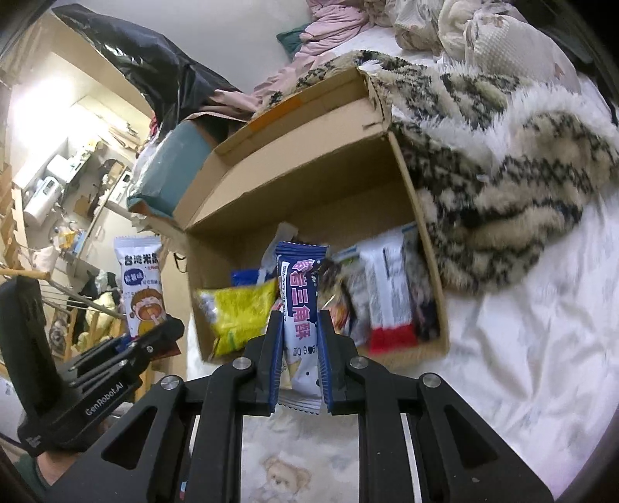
Out of point column 128, row 135 and the blue-and-white wafer packet @ column 300, row 306, which one is the farther away? Point column 128, row 135.
